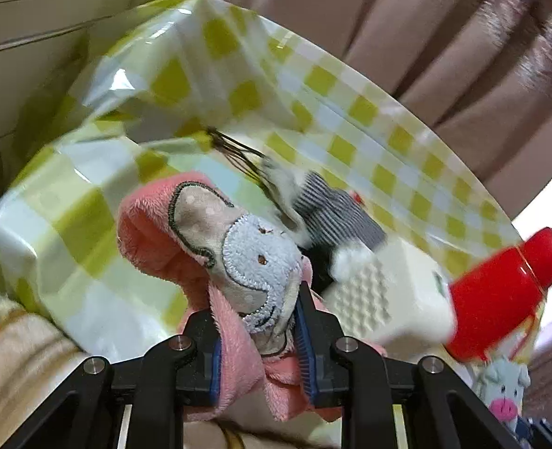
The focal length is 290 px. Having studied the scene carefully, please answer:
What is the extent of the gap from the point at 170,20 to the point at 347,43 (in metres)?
0.429

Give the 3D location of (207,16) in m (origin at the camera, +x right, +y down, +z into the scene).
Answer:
(-0.081, -0.255, 0.283)

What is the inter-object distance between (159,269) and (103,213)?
0.476ft

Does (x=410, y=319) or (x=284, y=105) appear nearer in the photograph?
(x=410, y=319)

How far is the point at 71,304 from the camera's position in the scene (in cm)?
15.7

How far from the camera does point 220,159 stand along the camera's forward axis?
35.9cm

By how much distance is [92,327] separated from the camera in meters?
0.159

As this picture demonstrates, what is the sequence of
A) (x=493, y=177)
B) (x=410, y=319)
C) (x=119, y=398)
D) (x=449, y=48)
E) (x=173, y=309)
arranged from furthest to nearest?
(x=493, y=177) → (x=449, y=48) → (x=173, y=309) → (x=410, y=319) → (x=119, y=398)

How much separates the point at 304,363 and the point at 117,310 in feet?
0.516

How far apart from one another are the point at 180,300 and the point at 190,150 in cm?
19.8

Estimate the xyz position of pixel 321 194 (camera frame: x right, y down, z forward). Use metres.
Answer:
(0.052, -0.034, 0.329)

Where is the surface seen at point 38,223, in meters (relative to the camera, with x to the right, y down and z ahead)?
(-0.167, 0.002, 0.154)

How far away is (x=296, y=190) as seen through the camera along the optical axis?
12.90 inches

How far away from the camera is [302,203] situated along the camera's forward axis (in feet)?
1.052

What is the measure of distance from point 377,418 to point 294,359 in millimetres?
50

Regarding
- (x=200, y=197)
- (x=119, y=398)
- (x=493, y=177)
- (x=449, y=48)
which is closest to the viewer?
(x=119, y=398)

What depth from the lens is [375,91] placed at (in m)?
0.557

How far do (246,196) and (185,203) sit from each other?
0.819 ft

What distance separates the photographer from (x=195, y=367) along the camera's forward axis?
0.232ft

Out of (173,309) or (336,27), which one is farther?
(336,27)

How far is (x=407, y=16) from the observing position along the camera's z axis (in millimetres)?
437

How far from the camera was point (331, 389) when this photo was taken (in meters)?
0.064

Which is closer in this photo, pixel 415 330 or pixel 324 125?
pixel 415 330
